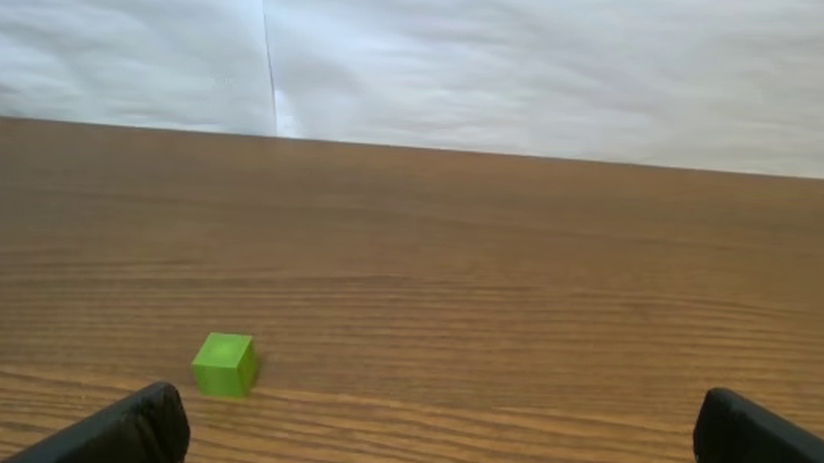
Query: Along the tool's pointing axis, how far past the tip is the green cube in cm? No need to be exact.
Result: about 16 cm
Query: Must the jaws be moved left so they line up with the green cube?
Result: yes
